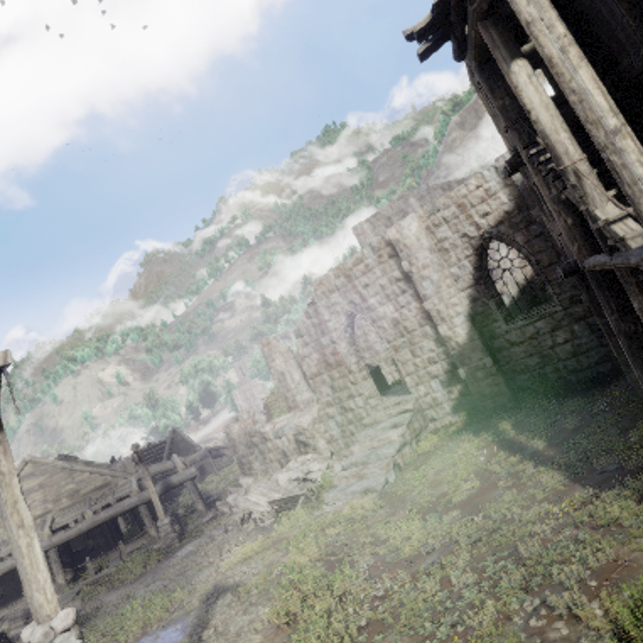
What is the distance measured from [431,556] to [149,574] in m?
14.7

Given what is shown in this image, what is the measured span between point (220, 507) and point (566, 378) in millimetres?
17782

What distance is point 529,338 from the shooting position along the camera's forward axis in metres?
18.5

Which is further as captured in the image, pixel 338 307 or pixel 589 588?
pixel 338 307

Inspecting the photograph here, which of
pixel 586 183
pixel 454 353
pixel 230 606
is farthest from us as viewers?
pixel 454 353

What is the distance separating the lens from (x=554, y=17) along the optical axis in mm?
6772

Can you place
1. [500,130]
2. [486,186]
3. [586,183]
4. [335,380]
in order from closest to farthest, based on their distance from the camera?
[586,183] < [500,130] < [486,186] < [335,380]

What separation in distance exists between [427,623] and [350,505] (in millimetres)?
9016

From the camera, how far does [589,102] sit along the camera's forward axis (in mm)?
6674

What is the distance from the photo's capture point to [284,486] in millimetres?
24752

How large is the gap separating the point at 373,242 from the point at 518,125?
10.4 meters

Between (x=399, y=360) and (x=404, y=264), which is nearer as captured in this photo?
(x=404, y=264)

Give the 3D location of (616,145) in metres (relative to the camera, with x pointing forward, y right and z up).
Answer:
(6.61, 3.64, 2.21)

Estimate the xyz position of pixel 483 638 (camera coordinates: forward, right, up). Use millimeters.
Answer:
(8231, 2195, -4256)

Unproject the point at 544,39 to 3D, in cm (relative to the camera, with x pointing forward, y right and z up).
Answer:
(683, 294, 376)

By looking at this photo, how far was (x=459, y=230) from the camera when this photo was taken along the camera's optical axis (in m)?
19.0

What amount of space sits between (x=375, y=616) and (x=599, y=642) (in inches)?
161

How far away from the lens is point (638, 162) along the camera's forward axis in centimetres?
656

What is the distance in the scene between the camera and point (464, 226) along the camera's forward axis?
1886 centimetres

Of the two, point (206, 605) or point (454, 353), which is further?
point (454, 353)

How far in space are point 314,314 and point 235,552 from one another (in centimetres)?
987

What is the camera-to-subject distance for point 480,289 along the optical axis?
19121mm

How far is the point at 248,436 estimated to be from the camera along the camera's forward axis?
94.2ft
